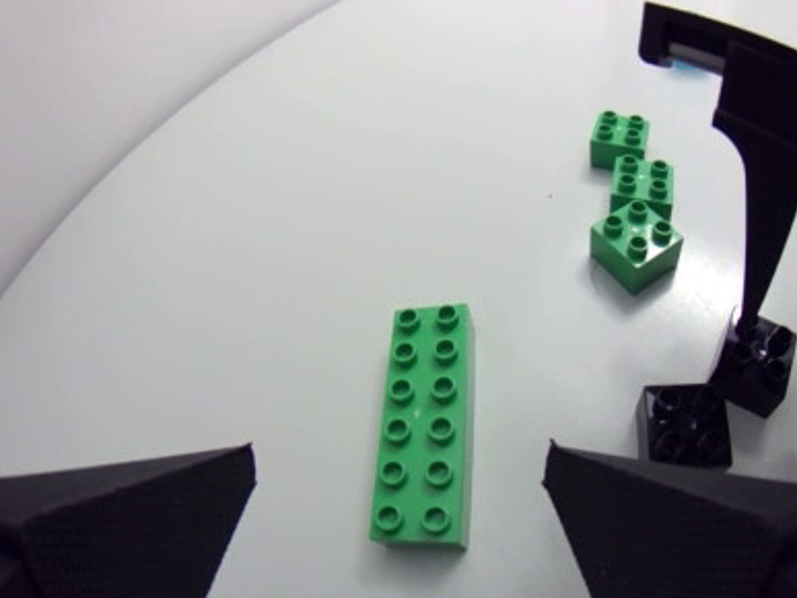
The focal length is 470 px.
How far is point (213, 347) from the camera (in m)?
0.249
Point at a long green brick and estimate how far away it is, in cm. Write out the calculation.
Position in the image: (425, 442)
Edges: (382, 422), (471, 427)
Apparent size = sqrt((471 - 382)^2 + (427 - 422)^2) = 89 px
Real size ≈ 3.2 cm
Distance = focal length * real size / apparent size = 470 * 3.2 / 89 = 16.9 cm
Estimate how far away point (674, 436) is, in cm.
13.3
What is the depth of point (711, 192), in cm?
20.4
